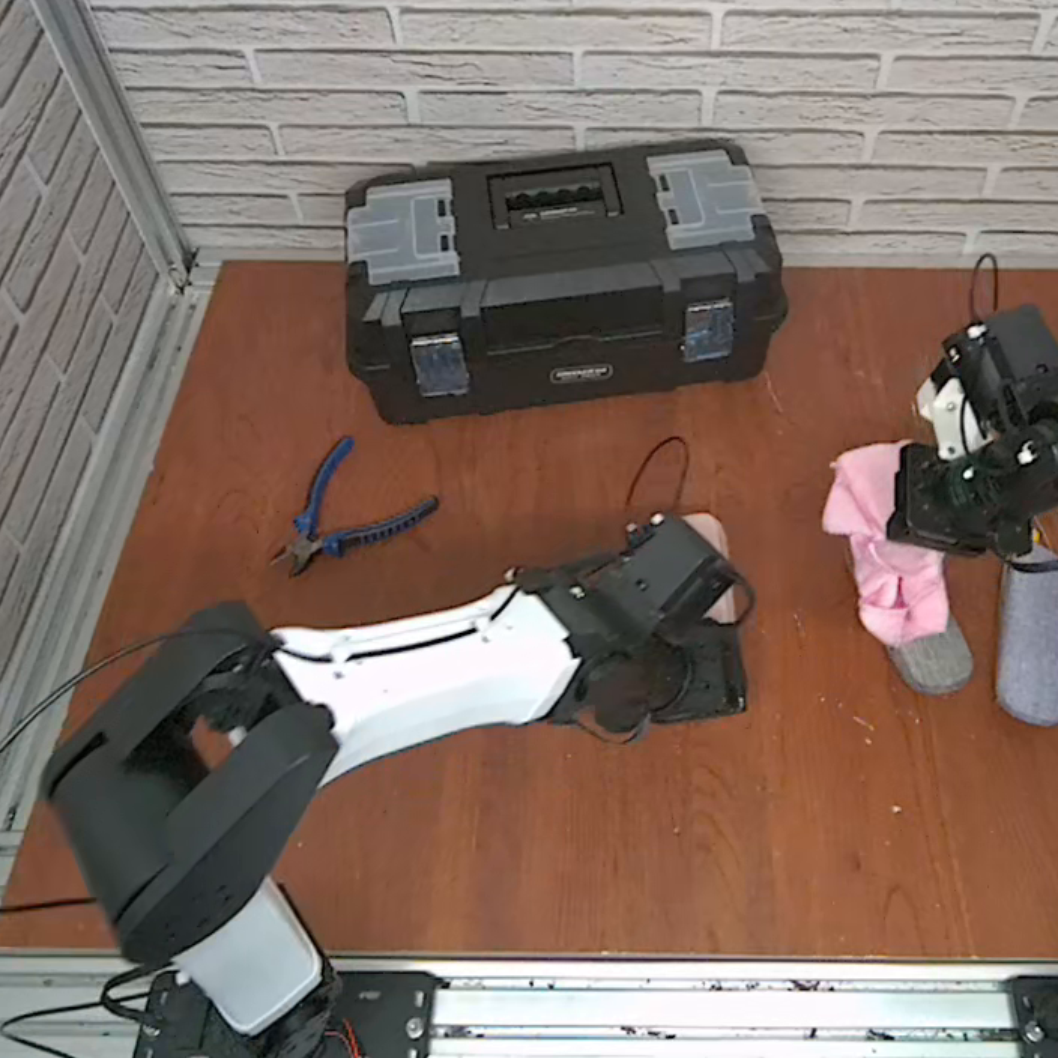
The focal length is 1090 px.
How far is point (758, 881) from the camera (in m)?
0.824
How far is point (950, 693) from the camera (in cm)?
90.5
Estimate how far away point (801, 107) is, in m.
1.119
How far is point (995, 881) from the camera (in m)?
0.825
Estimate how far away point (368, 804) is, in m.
0.858
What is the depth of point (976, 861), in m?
0.836
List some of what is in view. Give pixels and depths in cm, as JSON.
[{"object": "blue handled pliers", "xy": [305, 544], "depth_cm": 98.6}, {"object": "black plastic toolbox", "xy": [553, 278], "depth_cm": 97.4}]
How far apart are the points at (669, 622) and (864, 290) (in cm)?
61.2
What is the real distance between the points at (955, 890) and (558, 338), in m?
0.556
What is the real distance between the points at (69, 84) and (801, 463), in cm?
79.7
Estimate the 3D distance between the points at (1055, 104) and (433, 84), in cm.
63.6
